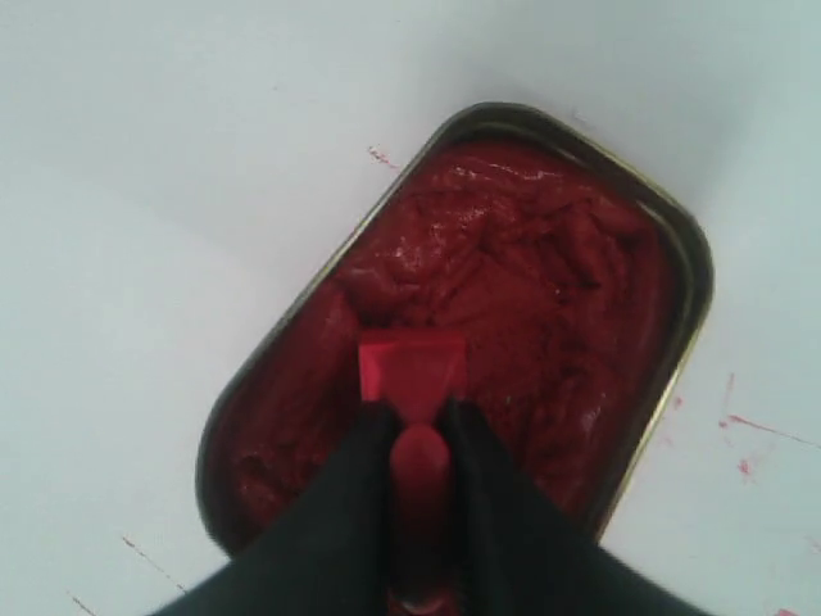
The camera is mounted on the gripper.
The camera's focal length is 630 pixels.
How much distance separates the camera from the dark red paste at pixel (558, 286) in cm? About 19 centimetres.
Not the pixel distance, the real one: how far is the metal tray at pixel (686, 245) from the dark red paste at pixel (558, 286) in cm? About 4 centimetres.
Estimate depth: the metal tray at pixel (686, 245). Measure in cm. About 19 centimetres.
